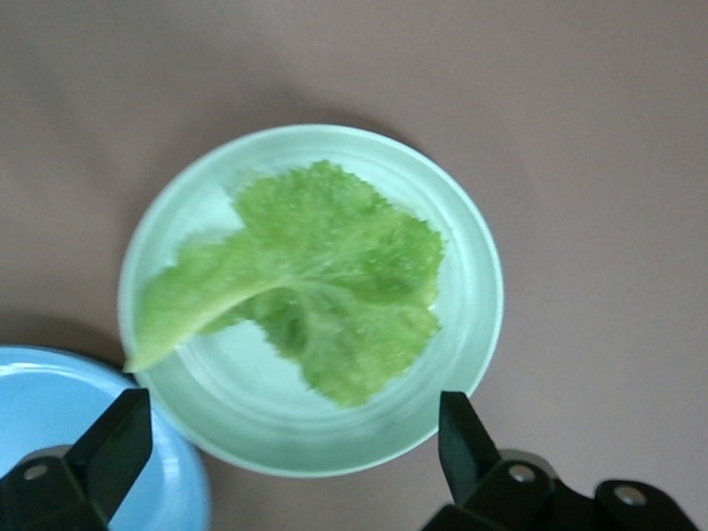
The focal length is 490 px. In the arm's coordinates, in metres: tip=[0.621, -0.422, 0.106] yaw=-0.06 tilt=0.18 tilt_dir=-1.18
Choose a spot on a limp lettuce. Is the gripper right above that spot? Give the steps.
Limp lettuce: at (328, 266)
Spot straight below the gripper: (291, 304)
Gap right in the image ≈ 0.021 m
Gap up in the image ≈ 0.021 m
Image right, in the arm's axes = (cos(yaw), sin(yaw)) = (cos(-0.06), sin(-0.06)) = (0.998, -0.060)
Image up, in the arm's axes = (-sin(yaw), cos(yaw)) = (0.060, 0.998)
Move = gap right * image right + gap up * image up = 0.021 * (0.998, -0.060) + 0.021 * (0.060, 0.998) = (0.022, 0.020) m
Goal = tip + move = (0.621, -0.422) + (0.022, 0.020) = (0.643, -0.402) m
Distance to move = sqrt(0.022^2 + 0.020^2) = 0.030 m
Lined up (within 0.02 m)? 0.030 >= 0.02, so no
